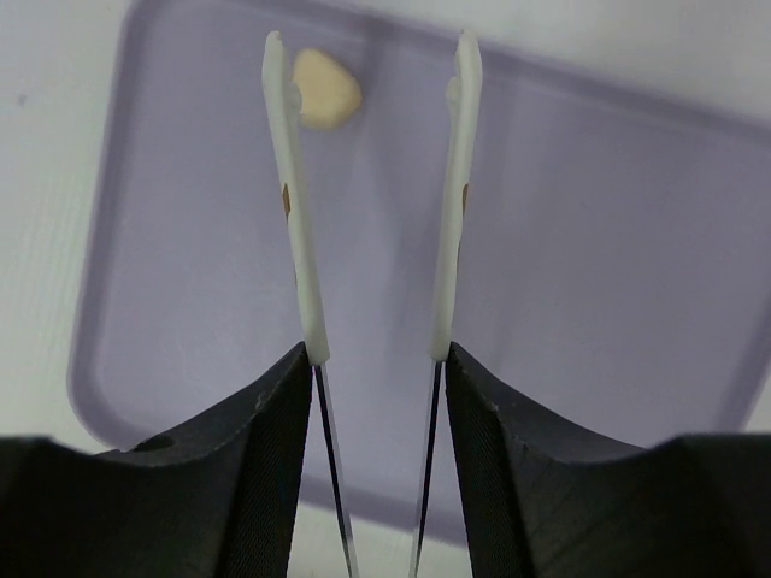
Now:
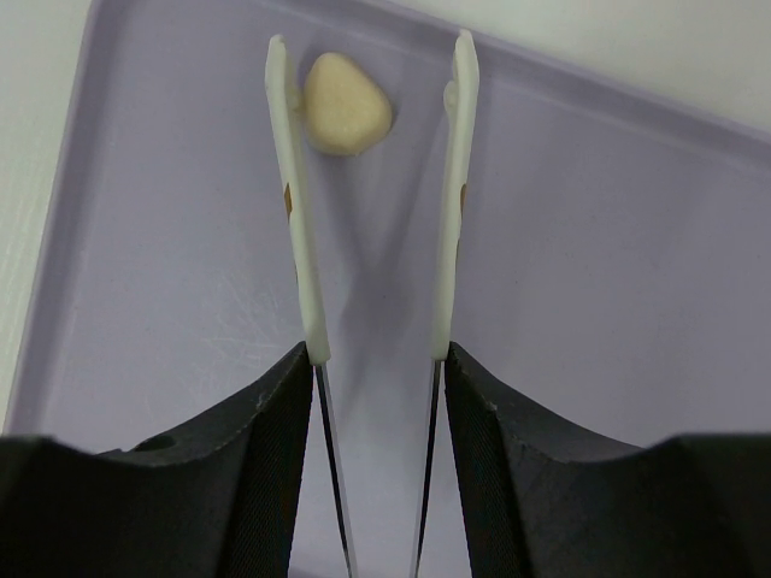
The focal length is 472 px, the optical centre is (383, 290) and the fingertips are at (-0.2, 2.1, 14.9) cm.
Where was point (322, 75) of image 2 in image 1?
[303, 67]
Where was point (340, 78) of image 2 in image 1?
[317, 70]
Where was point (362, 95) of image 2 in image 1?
[336, 84]
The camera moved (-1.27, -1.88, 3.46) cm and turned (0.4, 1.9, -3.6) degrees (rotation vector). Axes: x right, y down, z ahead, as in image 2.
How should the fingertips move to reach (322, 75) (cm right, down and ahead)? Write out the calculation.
Same point in image 1: (303, 67)
Lens distortion: small
With the camera's turn undone = (303, 67) rotated by (-0.4, -1.9, 3.6) degrees = (301, 65)
Parallax in x = 301 − 322 = -21 px
Pixels from centre = 301 − 383 = -82 px
Depth = (focal length × move right − pixels from centre × move ahead) ÷ parallax = (472 × (-1.27) − (-82) × 3.46) ÷ (-21) = (-599.44 − (-283.72)) ÷ (-21) = -315.72 ÷ (-21) = 15.0 cm
Right of the camera = (x − centre x) × depth ÷ focal length = (322 − 383) × 15.0 ÷ 472 = -1.9 cm
Down from the camera = (y − centre y) × depth ÷ focal length = (75 − 290) × 15.0 ÷ 472 = -6.8 cm
Offset = (right, down, depth) − fingertips = (-1.9, -6.8, 15.0) − (-0.2, 2.1, 14.9) = (-1.7, -8.9, 0.1) cm
If I closed now, would that point be between the fingertips? no
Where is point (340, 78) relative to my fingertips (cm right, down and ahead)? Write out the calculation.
Same point in image 1: (317, 70)
Lens distortion: small
With the camera's turn undone = (317, 70) rotated by (-0.4, -1.9, 3.6) degrees = (315, 69)
Parallax in x = 315 − 340 = -25 px
Pixels from centre = 315 − 383 = -68 px
Depth = (focal length × move right − pixels from centre × move ahead) ÷ parallax = (472 × (-1.27) − (-68) × 3.46) ÷ (-25) = (-599.44 − (-235.28)) ÷ (-25) = -364.16 ÷ (-25) = 14.6 cm
Right of the camera = (x − centre x) × depth ÷ focal length = (340 − 383) × 14.6 ÷ 472 = -1.3 cm
Down from the camera = (y − centre y) × depth ÷ focal length = (78 − 290) × 14.6 ÷ 472 = -6.6 cm
Offset = (right, down, depth) − fingertips = (-1.3, -6.6, 14.6) − (-0.2, 2.1, 14.9) = (-1.1, -8.7, -0.3) cm
If I closed now, would that point be between the fingertips? no
